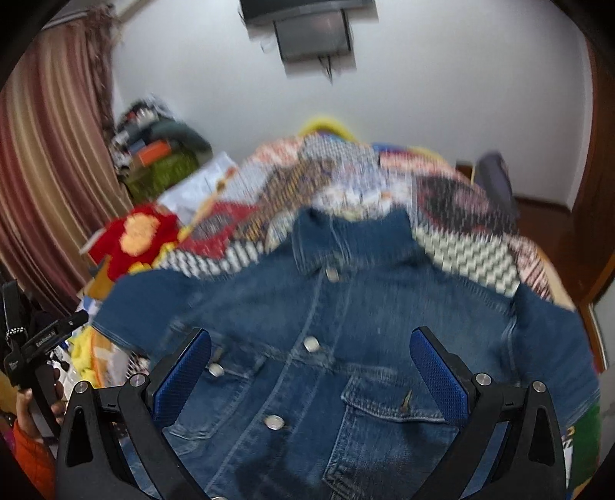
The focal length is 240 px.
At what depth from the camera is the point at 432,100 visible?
1.018m

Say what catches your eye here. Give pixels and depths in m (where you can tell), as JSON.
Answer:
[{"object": "striped curtain", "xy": [46, 184]}, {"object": "blue denim jacket", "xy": [345, 327], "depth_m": 0.273}, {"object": "patchwork bedspread", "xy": [461, 215], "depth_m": 0.391}, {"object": "TV", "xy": [311, 34]}]

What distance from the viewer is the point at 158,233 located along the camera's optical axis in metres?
0.595

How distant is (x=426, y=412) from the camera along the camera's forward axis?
16.9 cm

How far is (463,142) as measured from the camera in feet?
3.726

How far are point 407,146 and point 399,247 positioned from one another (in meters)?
1.288

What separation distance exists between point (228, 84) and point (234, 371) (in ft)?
5.413

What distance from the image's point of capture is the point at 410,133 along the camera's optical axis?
121.6 centimetres

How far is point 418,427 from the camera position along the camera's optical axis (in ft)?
0.532

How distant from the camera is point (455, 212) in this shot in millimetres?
402

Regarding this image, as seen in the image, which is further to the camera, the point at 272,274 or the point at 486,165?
the point at 486,165

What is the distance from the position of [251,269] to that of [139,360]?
0.287 meters

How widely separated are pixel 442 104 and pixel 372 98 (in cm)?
43.5

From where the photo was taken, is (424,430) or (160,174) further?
(160,174)

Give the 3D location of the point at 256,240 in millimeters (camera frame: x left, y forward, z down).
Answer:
(105, 450, -36)

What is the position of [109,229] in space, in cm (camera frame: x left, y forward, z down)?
(64.2, 54.3, -9.5)

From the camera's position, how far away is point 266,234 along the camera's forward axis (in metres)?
0.446
